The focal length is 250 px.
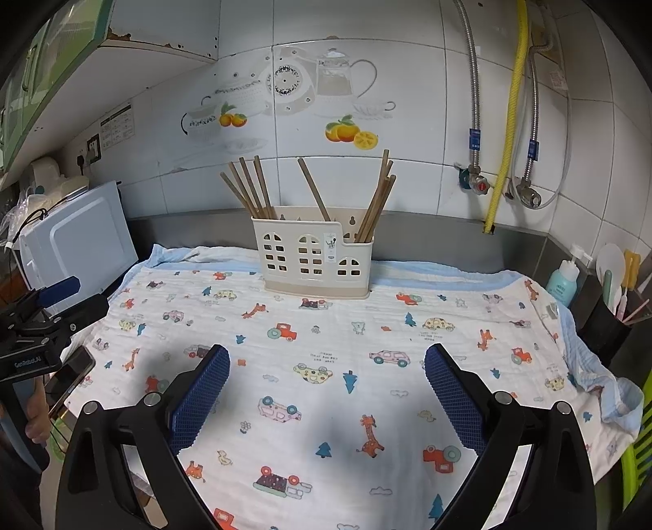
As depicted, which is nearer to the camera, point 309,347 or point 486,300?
point 309,347

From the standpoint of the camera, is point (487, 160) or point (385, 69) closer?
point (385, 69)

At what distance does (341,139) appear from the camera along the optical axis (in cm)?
42.5

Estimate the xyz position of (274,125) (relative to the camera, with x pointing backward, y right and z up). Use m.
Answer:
(-0.423, -0.100, 0.299)

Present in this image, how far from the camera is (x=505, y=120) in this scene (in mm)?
328

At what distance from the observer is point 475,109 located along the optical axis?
0.311 m

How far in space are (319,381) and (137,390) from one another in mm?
268

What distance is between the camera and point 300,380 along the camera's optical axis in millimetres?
300

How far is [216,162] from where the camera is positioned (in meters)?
0.476

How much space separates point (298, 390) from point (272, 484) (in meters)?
0.125

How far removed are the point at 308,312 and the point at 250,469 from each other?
0.852ft

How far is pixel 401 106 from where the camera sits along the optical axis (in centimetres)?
37.0

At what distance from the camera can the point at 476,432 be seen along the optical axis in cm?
6.0

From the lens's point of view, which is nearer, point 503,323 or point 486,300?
point 503,323

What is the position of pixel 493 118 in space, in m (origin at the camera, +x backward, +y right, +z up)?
(-0.335, 0.330, 0.311)

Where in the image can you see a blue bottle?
[564,281]

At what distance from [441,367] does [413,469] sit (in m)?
0.193

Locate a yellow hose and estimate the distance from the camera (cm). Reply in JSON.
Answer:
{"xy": [511, 122], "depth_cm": 29.5}

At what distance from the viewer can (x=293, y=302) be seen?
43.1 cm
